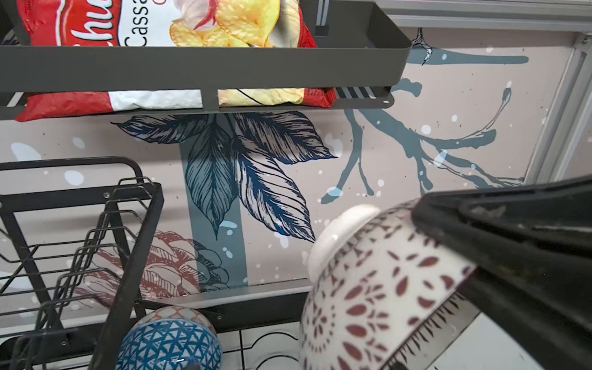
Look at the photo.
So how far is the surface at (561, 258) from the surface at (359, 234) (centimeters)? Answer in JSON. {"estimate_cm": 5.6}
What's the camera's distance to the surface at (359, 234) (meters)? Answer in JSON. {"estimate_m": 0.108}
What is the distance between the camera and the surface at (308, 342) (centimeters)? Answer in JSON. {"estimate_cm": 10.1}
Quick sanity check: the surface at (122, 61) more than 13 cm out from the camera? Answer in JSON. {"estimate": true}
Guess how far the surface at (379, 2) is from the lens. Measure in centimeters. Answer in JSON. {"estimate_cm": 38.0}
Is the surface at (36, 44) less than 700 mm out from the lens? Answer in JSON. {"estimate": true}
